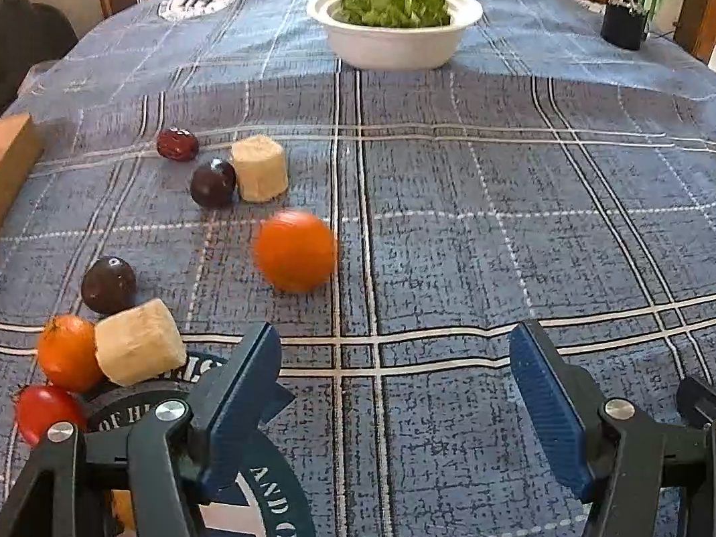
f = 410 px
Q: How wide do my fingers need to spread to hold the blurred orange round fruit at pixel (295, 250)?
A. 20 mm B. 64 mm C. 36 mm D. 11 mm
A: C
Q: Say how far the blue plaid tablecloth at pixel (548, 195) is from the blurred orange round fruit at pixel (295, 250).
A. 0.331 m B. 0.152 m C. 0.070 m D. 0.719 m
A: B
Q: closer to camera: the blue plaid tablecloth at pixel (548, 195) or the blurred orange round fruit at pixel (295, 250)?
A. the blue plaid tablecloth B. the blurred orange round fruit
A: B
